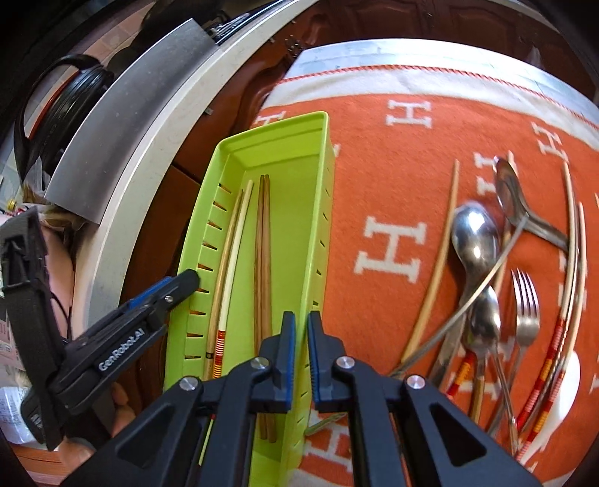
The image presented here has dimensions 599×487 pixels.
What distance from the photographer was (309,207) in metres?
0.19

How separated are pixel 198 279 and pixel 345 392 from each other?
14.6 centimetres

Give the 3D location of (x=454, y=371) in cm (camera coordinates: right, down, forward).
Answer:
(10.2, 7.4, 11.2)

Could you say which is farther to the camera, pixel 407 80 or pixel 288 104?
pixel 288 104

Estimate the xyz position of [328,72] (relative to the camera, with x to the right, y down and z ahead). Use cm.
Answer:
(4.0, -26.7, 24.7)

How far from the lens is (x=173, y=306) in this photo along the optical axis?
5.61 inches

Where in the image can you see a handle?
(20, 138)

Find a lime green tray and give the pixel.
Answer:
(318,157)

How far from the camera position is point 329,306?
16.1 centimetres

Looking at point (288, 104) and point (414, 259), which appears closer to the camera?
point (414, 259)

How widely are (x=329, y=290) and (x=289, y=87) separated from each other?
11.53 inches

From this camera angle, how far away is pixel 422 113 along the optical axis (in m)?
0.17

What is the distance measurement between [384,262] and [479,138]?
15.7cm

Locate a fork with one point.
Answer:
(526, 299)

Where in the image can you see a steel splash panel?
(123, 116)

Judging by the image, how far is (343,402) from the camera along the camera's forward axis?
6.5 centimetres

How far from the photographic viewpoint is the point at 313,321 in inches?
4.28

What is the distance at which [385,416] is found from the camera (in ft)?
0.16

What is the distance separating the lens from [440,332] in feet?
0.40

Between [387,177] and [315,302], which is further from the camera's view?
[387,177]

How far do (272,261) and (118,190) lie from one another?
0.20 m
